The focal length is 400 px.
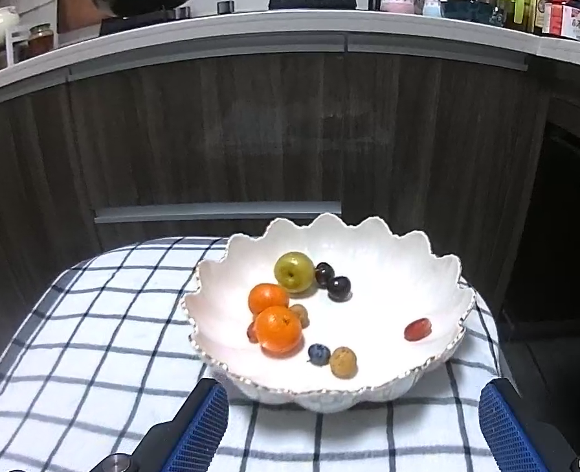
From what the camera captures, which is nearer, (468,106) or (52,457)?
(52,457)

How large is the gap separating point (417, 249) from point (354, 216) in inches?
15.54

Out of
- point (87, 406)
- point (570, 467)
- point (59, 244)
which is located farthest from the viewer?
point (59, 244)

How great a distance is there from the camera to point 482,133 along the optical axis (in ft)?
2.351

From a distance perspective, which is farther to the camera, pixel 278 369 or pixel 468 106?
pixel 468 106

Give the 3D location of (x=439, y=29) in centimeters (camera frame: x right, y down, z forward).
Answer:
(24.9, -37.6, 61.2)

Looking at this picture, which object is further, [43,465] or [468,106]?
[468,106]

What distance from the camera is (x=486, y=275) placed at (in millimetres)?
875

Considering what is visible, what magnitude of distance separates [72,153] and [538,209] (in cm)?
101.6

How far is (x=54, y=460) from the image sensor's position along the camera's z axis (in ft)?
0.916

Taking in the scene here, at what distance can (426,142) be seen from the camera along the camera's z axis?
74.3 centimetres

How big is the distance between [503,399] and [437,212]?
2.549 feet

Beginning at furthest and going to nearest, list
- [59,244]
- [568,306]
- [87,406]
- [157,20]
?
[59,244] > [157,20] > [568,306] > [87,406]

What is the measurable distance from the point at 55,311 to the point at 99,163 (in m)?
0.456

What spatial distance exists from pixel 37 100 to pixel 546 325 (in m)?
1.201

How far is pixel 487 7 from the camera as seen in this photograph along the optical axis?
669 mm

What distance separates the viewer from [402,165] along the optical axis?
0.770 metres

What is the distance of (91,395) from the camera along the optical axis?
35.0 centimetres

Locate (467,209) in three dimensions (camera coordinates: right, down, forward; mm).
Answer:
(377, -62, 800)

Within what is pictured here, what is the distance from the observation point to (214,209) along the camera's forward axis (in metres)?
0.854

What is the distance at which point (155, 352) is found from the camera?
0.406m

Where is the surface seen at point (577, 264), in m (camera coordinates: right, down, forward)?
(0.486, 0.040, 0.552)

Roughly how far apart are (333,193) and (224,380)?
1.717 ft
